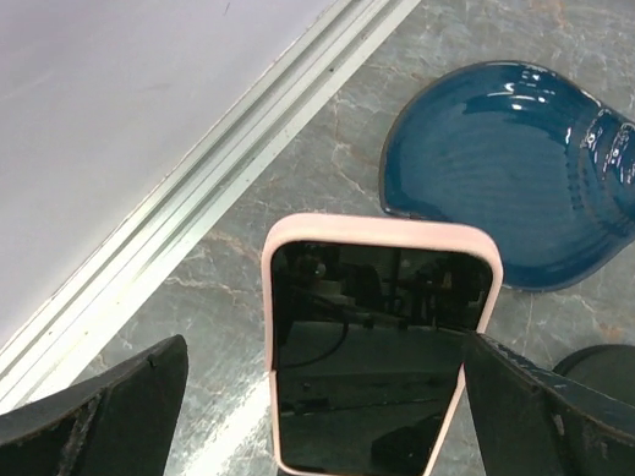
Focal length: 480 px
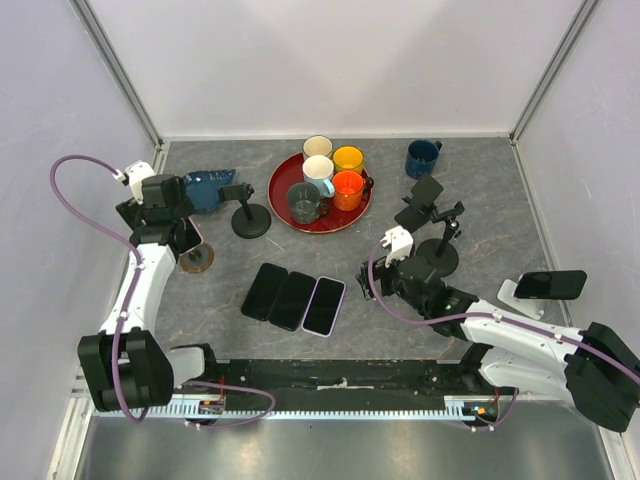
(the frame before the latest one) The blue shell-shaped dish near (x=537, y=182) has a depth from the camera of 33 cm.
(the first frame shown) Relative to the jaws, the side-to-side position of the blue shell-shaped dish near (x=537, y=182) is 15 cm to the right.
